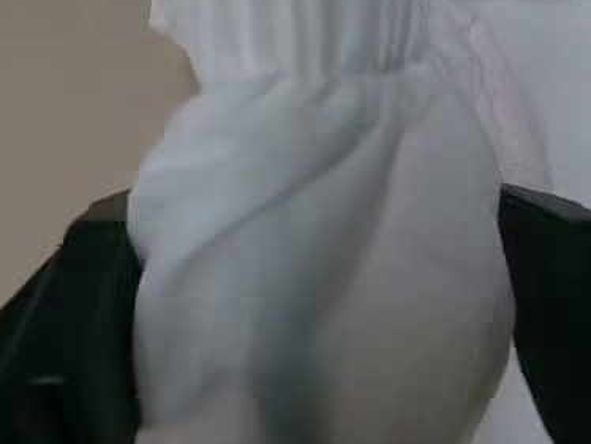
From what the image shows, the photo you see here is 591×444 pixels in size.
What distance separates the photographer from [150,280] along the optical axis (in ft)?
0.222

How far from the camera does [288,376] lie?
0.221ft

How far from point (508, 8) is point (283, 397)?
0.188 m

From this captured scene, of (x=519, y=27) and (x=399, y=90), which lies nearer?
(x=399, y=90)

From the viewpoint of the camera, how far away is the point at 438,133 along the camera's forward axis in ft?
0.254

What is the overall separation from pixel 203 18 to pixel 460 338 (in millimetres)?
50

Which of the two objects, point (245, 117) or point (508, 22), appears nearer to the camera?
point (245, 117)

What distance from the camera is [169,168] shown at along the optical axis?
69 mm

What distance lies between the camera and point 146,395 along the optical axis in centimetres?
7.0

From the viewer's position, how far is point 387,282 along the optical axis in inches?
2.84

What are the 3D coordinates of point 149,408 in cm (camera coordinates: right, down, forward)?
(-1.6, 2.1, 7.0)

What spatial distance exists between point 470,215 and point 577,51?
15.5 centimetres

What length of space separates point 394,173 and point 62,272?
0.039 m

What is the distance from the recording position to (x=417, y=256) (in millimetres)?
74

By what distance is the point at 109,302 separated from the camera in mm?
63

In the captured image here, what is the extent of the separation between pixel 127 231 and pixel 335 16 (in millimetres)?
35

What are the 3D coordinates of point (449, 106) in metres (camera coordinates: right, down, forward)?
(0.020, -0.015, 0.081)

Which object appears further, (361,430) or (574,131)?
(574,131)

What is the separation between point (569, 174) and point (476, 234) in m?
0.134

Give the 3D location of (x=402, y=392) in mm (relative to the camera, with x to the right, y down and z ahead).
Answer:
(12, 19, 73)

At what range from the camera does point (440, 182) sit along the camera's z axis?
7.6 cm
